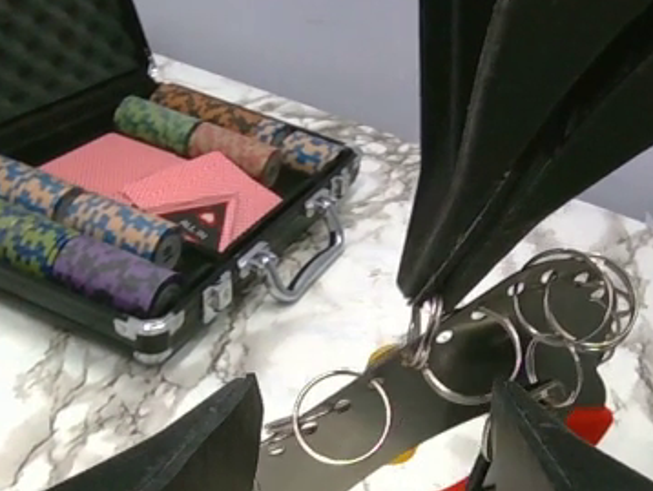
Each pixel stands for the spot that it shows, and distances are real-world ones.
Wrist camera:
How far is it from pixel x=427, y=148 over to pixel x=139, y=283? Reply in plain English.
Answer:
About 29.5 cm, straight-line.
How far is it from pixel x=44, y=402 over to pixel x=484, y=165? Reply in plain English.
Answer:
About 34.1 cm, straight-line.
How far is it from pixel x=278, y=192 over to pixel x=84, y=10? Reply in plain English.
Answer:
About 23.0 cm, straight-line.
Determine whether pixel x=44, y=402 is located at a distance greater than 88 cm from the camera.
Answer:
No.
Could you estimate how far pixel x=84, y=10 is from the camera? Reply in plain English.
Answer:
Looks like 64.3 cm.
What's the z-distance of pixel x=427, y=148 from the camera? Reply in plain English.
Answer:
Pixel x=427, y=148 sits about 16.4 cm away.
